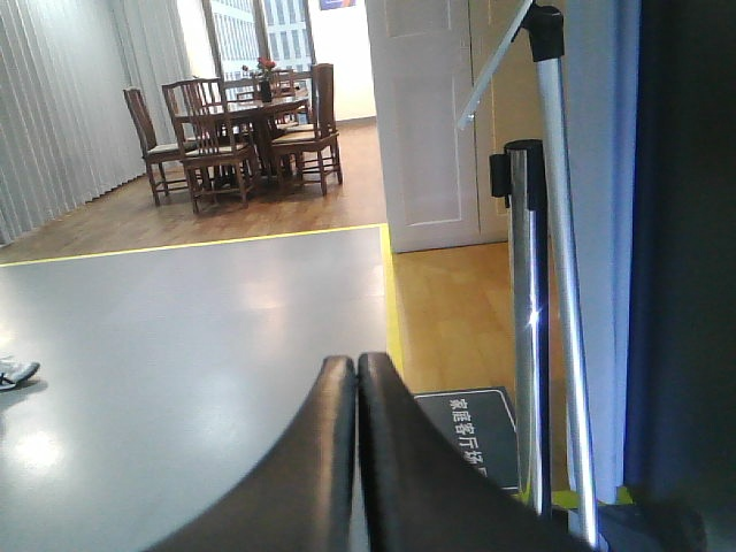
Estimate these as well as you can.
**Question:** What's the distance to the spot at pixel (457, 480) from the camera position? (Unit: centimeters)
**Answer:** Roughly 7.1 cm.

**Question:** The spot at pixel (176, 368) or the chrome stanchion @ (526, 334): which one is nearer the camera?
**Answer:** The chrome stanchion @ (526, 334) is nearer the lens.

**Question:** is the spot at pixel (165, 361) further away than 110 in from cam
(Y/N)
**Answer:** N

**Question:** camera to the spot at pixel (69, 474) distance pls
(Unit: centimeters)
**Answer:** Approximately 162.3 cm.

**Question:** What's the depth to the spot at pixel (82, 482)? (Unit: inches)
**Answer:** Approximately 62.2 in.

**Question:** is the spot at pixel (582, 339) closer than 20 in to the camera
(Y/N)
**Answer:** N

